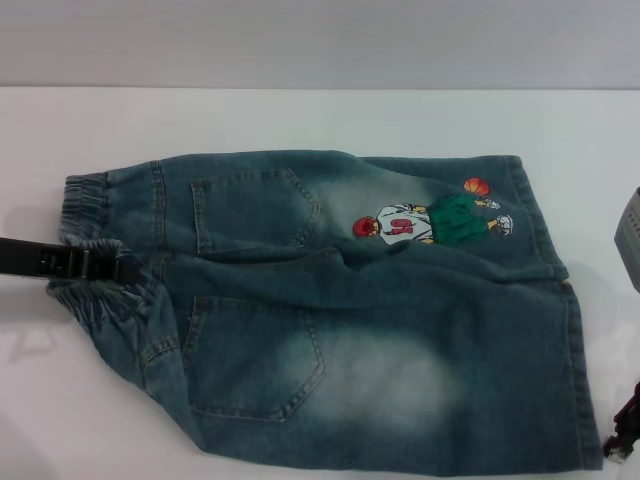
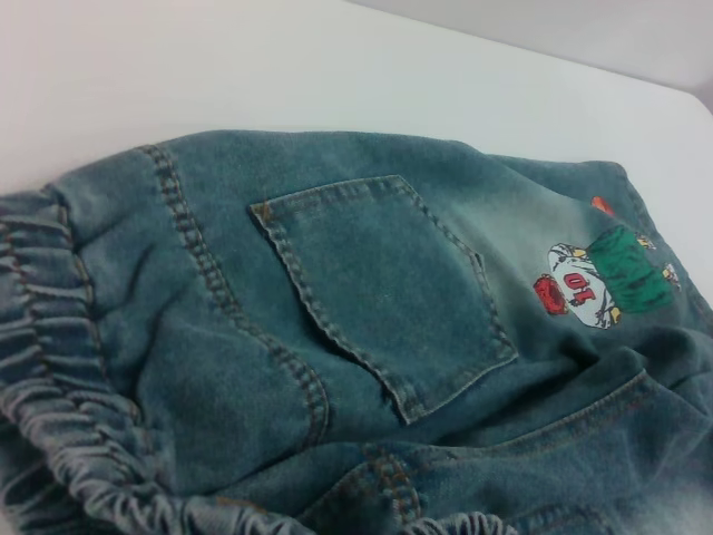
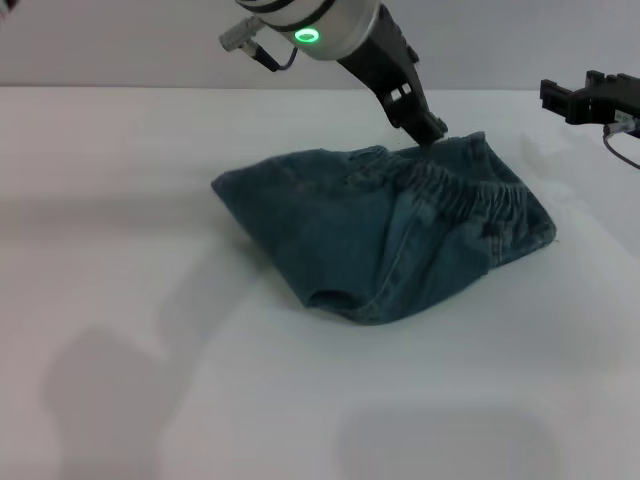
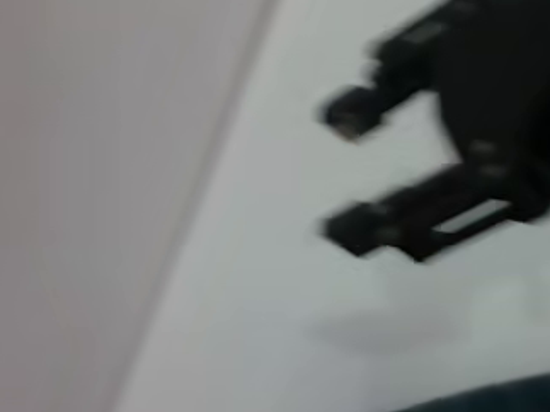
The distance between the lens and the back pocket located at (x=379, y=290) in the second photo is 0.313 m.
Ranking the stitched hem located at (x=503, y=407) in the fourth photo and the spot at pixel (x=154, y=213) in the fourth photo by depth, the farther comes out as the spot at pixel (x=154, y=213) in the fourth photo.
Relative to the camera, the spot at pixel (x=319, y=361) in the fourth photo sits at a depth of 0.451 m.
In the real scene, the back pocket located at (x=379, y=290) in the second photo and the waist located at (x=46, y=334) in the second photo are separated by 0.151 m, point to point.
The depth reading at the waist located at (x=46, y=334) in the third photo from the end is 0.206 m.
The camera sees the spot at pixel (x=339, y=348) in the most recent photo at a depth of 0.452 m.
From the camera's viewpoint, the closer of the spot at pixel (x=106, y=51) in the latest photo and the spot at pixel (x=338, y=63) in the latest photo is the spot at pixel (x=106, y=51) in the latest photo.
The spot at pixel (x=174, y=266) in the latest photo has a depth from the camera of 0.503 m.
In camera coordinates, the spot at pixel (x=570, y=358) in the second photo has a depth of 0.364 m.
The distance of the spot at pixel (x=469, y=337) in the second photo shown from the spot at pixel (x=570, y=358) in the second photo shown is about 0.070 m.
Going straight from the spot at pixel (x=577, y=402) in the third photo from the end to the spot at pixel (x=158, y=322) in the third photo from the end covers 0.188 m.
